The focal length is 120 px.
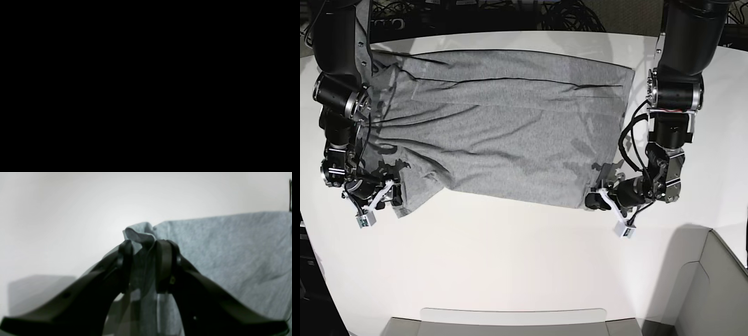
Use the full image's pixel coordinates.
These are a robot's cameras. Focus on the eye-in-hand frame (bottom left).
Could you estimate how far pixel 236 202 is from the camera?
0.176 metres

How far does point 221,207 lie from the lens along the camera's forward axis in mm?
167

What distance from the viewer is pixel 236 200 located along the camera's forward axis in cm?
17.6
